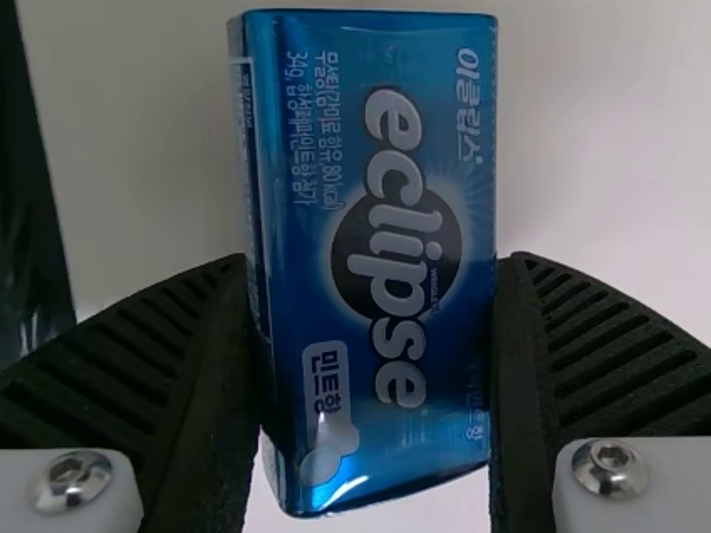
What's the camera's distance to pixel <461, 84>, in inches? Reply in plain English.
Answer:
The range from the camera to pixel <461, 84> is 4 in.
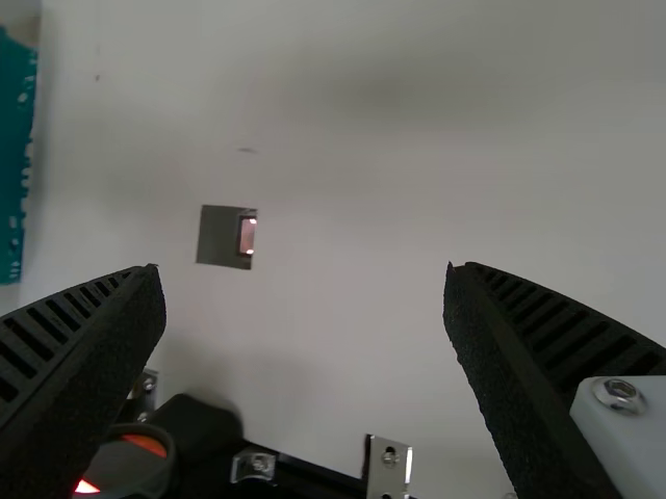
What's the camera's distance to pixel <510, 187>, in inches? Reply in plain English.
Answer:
The range from the camera to pixel <510, 187> is 12 in.
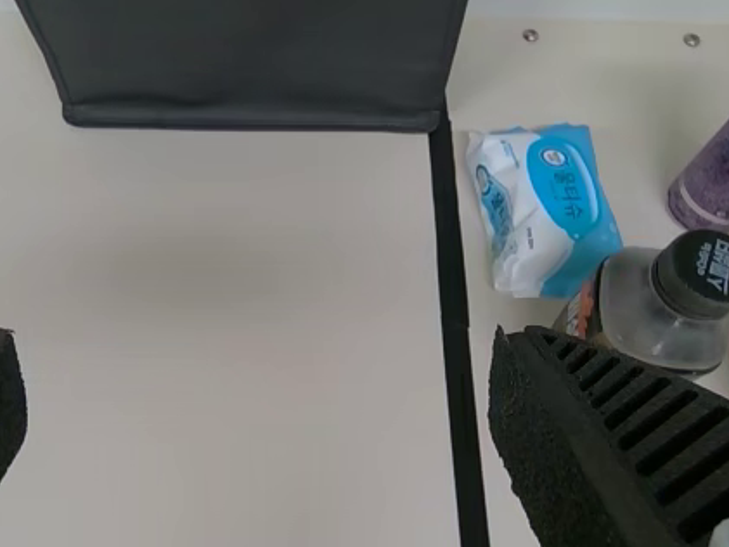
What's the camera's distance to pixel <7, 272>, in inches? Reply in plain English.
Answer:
The range from the camera to pixel <7, 272> is 18 in.
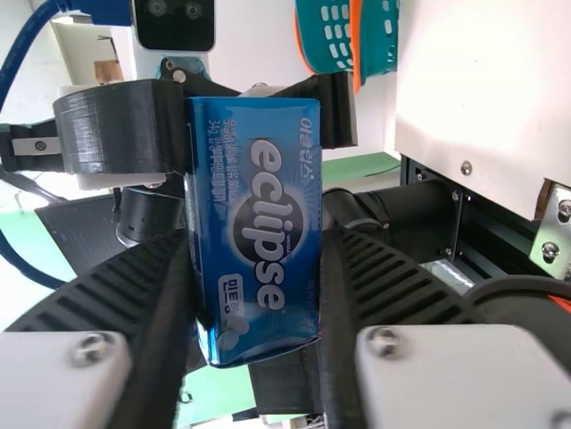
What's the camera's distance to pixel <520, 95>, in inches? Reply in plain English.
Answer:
The range from the camera to pixel <520, 95> is 11 in.
